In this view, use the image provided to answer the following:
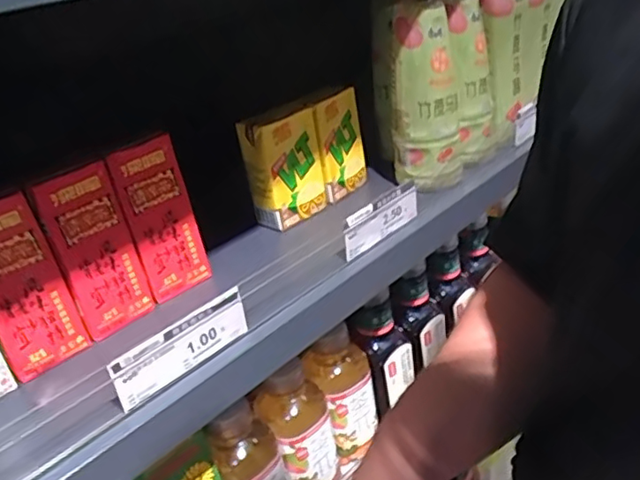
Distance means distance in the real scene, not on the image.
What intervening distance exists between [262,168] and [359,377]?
0.231m

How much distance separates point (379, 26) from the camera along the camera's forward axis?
64.8 cm

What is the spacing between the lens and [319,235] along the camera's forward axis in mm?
614

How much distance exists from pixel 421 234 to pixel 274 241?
0.141 meters

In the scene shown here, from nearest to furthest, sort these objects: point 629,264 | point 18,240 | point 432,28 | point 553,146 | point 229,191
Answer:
point 629,264
point 553,146
point 18,240
point 432,28
point 229,191

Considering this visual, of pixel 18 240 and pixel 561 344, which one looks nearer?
pixel 561 344

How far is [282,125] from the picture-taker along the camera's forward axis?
554 mm

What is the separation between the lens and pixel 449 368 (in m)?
0.403

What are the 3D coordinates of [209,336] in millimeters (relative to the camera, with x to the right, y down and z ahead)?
(-77, 68, 417)

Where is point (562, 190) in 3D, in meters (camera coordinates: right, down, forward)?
(0.132, -0.027, 0.324)

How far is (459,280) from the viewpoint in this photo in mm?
704

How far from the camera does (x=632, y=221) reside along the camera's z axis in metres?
0.261

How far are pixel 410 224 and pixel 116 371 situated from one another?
0.977ft

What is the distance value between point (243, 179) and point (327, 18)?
25.4 cm

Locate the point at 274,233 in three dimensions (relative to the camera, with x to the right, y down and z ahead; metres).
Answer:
(-0.045, -0.006, 0.583)

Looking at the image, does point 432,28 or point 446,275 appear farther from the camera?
point 446,275

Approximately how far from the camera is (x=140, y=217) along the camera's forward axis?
469 mm

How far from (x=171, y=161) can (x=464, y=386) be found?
282mm

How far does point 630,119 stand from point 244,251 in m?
0.368

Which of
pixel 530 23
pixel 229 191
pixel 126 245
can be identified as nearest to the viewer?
pixel 126 245

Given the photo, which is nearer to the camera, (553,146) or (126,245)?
(553,146)

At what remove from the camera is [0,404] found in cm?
41.4

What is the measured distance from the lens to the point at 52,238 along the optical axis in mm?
421
